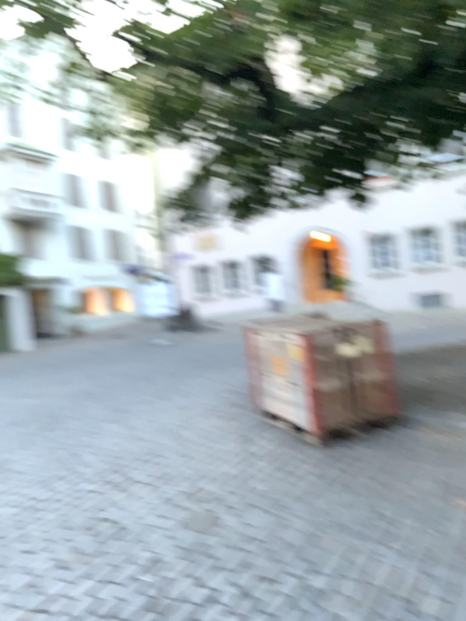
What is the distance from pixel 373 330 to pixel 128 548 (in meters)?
2.61

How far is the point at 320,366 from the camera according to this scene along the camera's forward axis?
4680 millimetres

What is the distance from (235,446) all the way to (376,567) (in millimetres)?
2167

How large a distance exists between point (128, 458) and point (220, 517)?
1448mm

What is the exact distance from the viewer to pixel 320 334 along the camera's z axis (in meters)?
4.61

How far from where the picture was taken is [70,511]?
350cm

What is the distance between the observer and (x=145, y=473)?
406 centimetres

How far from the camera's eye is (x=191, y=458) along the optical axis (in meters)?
4.28

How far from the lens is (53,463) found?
4.39 metres

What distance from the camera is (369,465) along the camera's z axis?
381 cm

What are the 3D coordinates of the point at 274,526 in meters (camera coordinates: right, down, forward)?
(0.24, 1.27, 2.98)

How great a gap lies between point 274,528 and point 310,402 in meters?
1.65

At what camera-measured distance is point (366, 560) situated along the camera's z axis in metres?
2.52

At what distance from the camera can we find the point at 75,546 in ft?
9.92

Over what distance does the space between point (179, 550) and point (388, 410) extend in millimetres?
2255

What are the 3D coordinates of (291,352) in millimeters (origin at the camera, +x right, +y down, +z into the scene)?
(523, 424, 4605)

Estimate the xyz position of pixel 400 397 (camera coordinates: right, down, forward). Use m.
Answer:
(1.43, 0.80, 4.44)
